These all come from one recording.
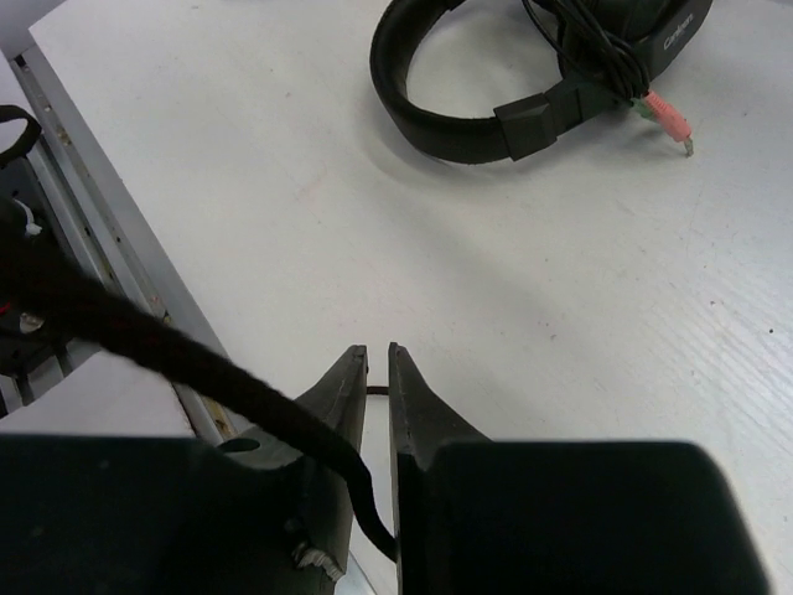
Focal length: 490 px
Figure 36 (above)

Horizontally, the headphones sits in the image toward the right.
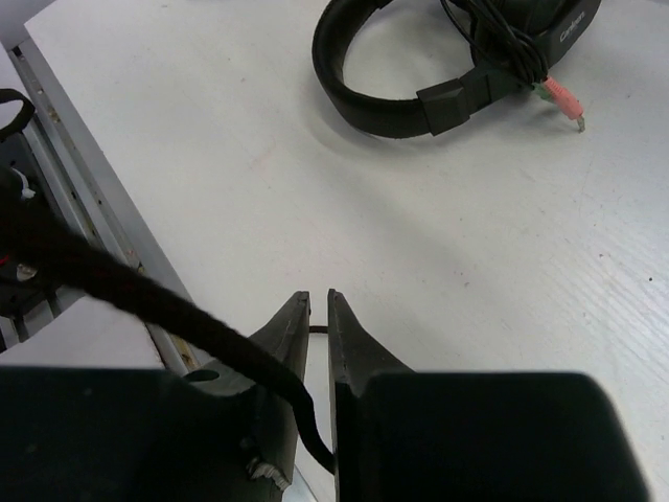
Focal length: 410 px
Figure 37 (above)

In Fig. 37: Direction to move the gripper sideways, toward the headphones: right.
